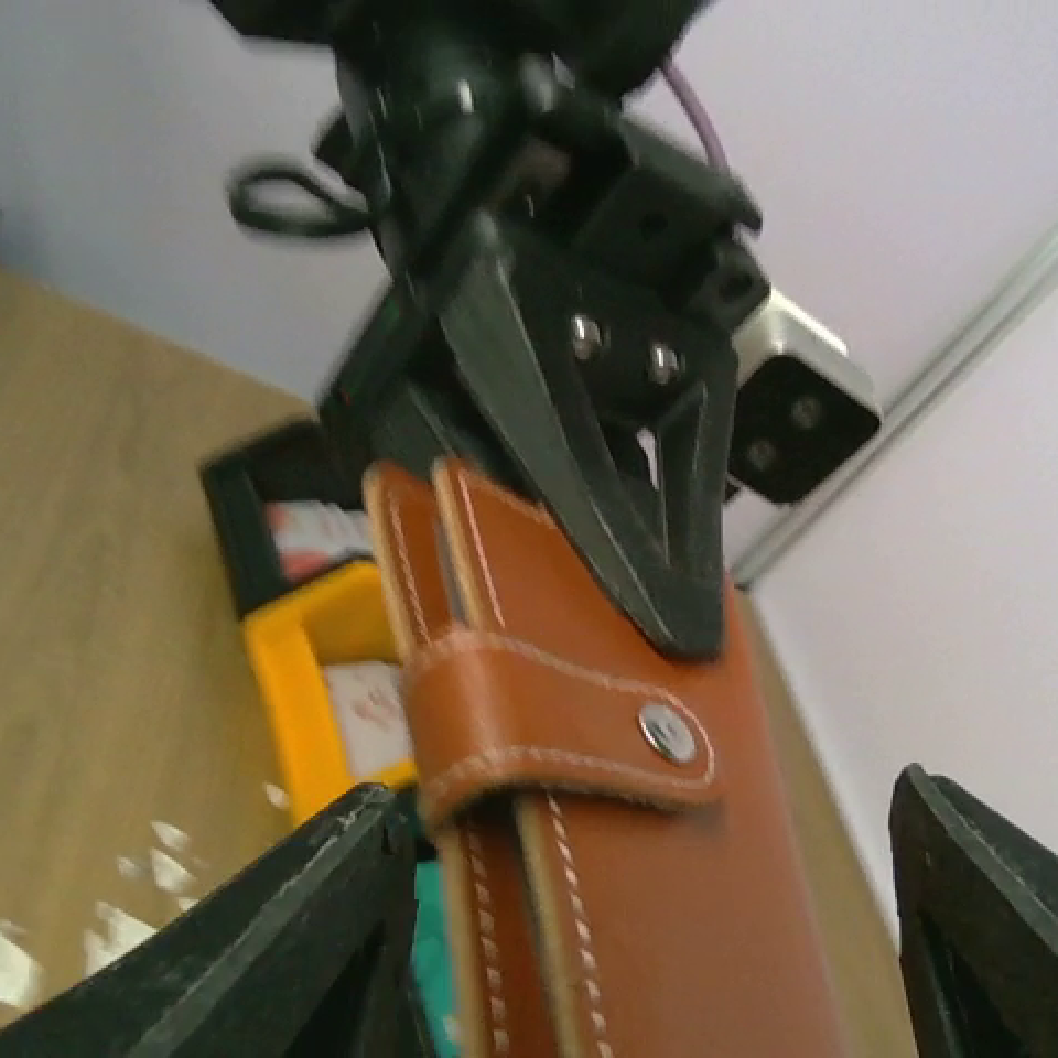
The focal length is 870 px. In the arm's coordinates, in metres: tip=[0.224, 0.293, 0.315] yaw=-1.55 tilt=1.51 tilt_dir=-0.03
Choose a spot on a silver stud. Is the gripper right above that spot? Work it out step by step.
Silver stud: at (668, 732)
Where the gripper would land: (595, 881)
Offset right in the picture ≈ 0.010 m
Offset up in the picture ≈ 0.029 m
Picture right, in the arm's axes = (cos(yaw), sin(yaw)) = (cos(-1.55), sin(-1.55)) = (0.021, -1.000)
Picture up, in the arm's axes = (-sin(yaw), cos(yaw)) = (1.000, 0.021)
Move = offset right × picture right + offset up × picture up = 0.010 × (0.021, -1.000) + 0.029 × (1.000, 0.021) = (0.029, -0.009) m
Target = tip + move = (0.224, 0.293) + (0.029, -0.009) = (0.253, 0.284) m
Length of the move = √(0.029² + (-0.009)²) = 0.030 m
Lined up (within 0.02 m)? 0.030 ≥ 0.02, so no
